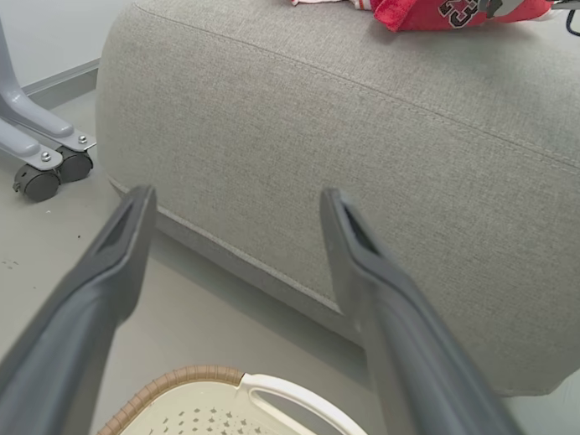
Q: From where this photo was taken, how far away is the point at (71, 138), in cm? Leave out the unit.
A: 60.8
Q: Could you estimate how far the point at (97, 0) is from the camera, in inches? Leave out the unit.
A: 28.2
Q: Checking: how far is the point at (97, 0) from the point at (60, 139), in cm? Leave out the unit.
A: 32.1
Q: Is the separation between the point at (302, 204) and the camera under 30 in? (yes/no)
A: yes
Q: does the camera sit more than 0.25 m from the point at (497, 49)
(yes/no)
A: yes
